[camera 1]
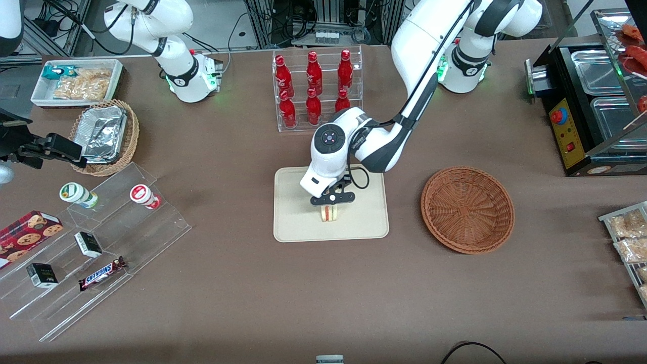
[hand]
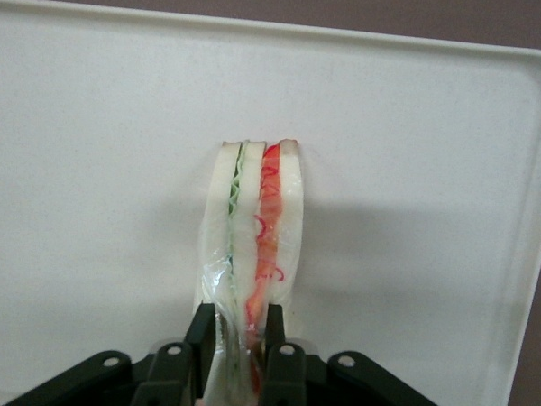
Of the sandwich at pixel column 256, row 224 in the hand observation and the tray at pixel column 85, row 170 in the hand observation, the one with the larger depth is the tray.
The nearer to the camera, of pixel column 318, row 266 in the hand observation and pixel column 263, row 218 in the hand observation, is pixel column 263, row 218 in the hand observation.
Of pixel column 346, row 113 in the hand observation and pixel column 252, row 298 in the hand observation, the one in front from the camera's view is pixel column 252, row 298 in the hand observation.
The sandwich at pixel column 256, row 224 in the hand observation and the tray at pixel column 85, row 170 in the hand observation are 0.12 m apart.
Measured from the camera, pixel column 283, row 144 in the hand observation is 0.21 m away.
